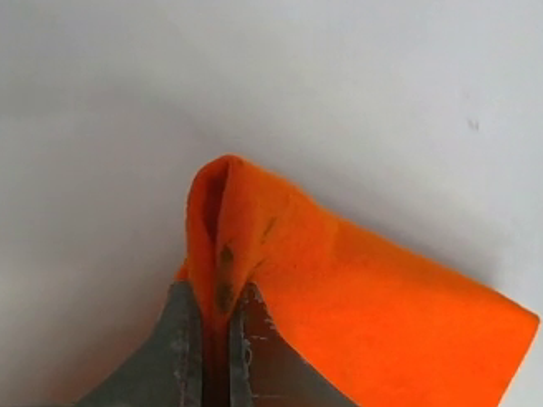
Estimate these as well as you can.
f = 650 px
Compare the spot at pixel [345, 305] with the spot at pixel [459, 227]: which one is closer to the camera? The spot at pixel [345, 305]
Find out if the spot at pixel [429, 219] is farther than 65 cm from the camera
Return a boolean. False
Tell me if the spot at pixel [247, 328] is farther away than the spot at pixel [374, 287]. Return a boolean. False
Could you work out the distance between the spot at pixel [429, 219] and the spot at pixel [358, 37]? 9 cm
